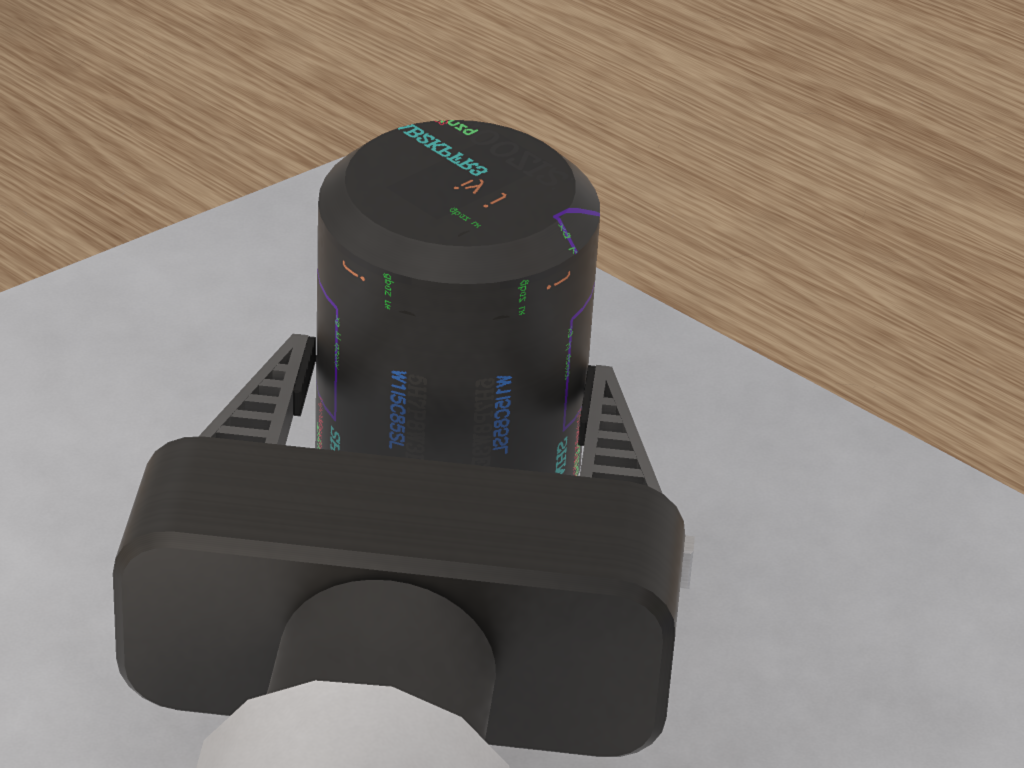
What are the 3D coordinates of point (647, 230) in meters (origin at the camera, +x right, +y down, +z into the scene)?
(0.126, -0.143, 2.840)

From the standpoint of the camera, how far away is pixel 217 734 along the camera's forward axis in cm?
59.4

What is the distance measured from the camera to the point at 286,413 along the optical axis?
0.700 metres

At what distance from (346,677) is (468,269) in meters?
0.114

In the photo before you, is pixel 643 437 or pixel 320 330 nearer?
pixel 320 330

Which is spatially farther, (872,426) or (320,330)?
(872,426)

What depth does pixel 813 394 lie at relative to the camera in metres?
0.941

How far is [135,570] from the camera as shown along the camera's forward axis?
2.085 ft

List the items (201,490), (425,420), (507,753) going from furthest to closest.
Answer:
(507,753)
(425,420)
(201,490)

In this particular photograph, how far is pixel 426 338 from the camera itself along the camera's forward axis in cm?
68.5

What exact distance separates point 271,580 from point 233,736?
5.5 cm

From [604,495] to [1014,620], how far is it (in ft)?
0.764

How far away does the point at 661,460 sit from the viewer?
0.906m

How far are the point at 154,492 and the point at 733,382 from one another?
334 millimetres

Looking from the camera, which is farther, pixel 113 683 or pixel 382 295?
pixel 113 683

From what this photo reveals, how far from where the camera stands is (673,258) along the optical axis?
9.176 feet

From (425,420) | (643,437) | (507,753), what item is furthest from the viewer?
(643,437)

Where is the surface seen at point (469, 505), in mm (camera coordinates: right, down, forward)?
(-9, 26, 643)

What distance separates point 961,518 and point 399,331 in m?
0.258

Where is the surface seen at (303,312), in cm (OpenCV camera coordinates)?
(-6.7, -2.3, 97.2)

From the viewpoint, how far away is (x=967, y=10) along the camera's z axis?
10.773 feet

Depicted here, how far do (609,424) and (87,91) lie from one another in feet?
7.885

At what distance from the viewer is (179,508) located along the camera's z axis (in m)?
0.637
